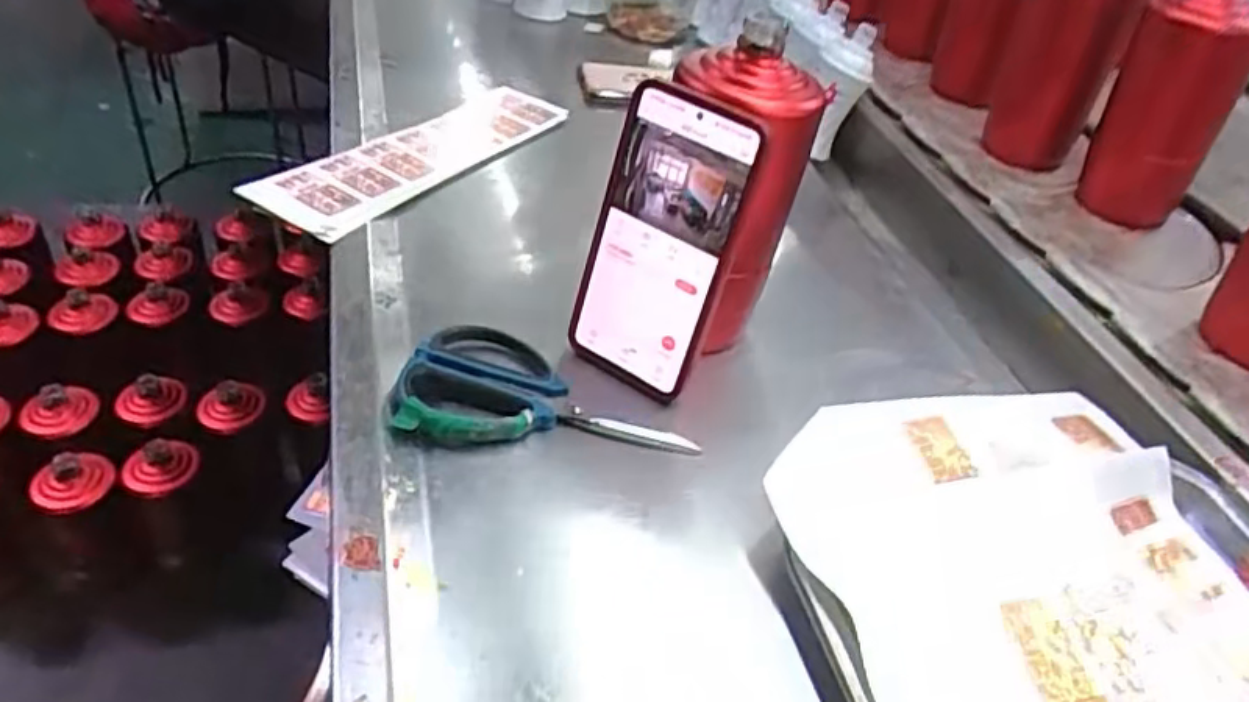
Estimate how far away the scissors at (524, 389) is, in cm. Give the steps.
Edges: (392, 430), (690, 440)
Actual size parallel to the image plane ≈ 16.8 cm
Size in pixels = √((690 − 392)² + (440 − 430)²) = 298 px
Focal length ≈ 880 px
Depth = focal length × actual size / size in pixels = 880 × 16.8 / 298 = 49.6 cm
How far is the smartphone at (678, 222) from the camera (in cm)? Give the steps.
Edges: (706, 99), (614, 377)
Actual size parallel to the image plane ≈ 16.3 cm
Size in pixels = √((706 − 614)² + (377 − 99)²) = 293 px
Depth = focal length × actual size / size in pixels = 880 × 16.3 / 293 = 49.0 cm
